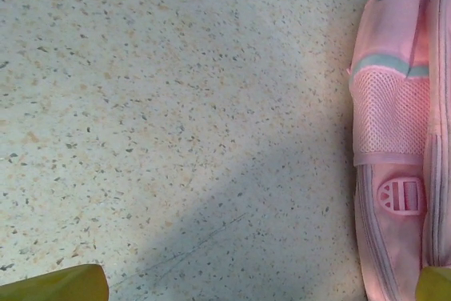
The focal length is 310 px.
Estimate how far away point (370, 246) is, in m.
0.284
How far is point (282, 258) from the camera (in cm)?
27.4
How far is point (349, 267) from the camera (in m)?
0.312
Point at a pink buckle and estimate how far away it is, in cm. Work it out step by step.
Location: (401, 196)
Opposite edges: (377, 196), (423, 196)
Size in pixels = 423 - 377 = 46 px
True size ≈ 4.0 cm
Distance = focal length · true size / size in pixels = 310 · 4.0 / 46 = 27.0 cm
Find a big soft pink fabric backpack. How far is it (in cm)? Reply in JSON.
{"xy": [430, 70], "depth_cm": 26.7}
